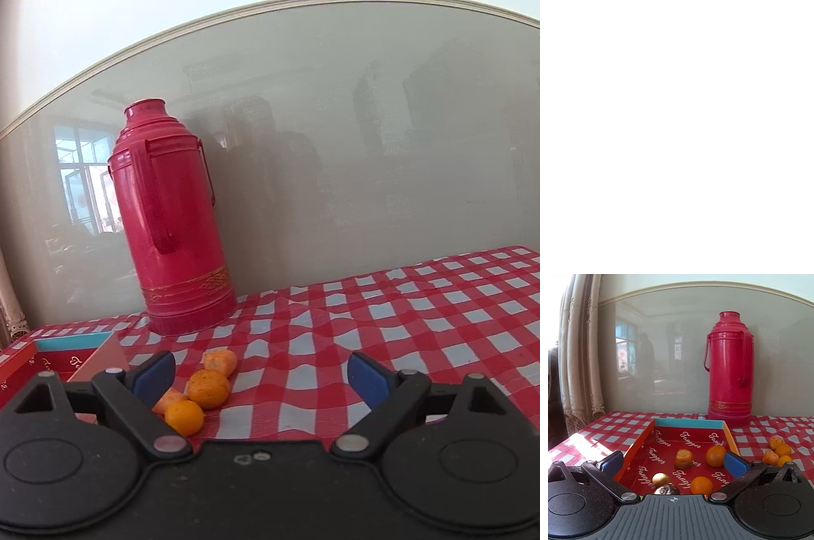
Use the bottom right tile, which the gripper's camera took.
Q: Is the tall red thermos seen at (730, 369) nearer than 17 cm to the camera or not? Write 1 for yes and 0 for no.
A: 0
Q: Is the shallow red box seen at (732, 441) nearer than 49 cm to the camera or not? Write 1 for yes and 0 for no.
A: 1
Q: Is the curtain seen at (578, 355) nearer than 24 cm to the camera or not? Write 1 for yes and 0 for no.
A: 0
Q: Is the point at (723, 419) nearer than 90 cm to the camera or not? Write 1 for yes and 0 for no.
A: 1
